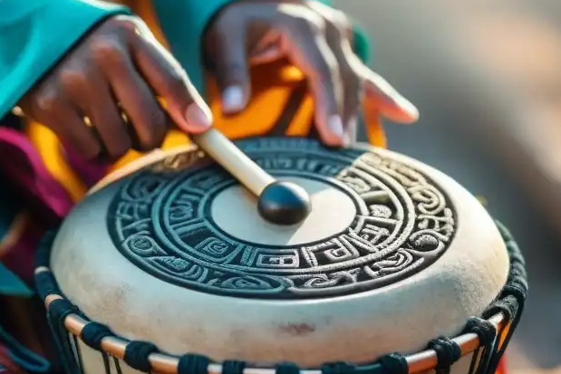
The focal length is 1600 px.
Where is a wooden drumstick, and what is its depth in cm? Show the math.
Location: (256, 180)
Opposite edges: (194, 134), (304, 218)
Size in pixels = √((304 - 194)² + (218 - 134)²) = 138 px
Real size ≈ 8.5 cm
Depth = focal length × real size / size in pixels = 1600 × 8.5 / 138 = 98.6 cm
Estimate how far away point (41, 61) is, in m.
1.017
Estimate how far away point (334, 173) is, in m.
1.026
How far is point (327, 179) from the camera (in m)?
1.017
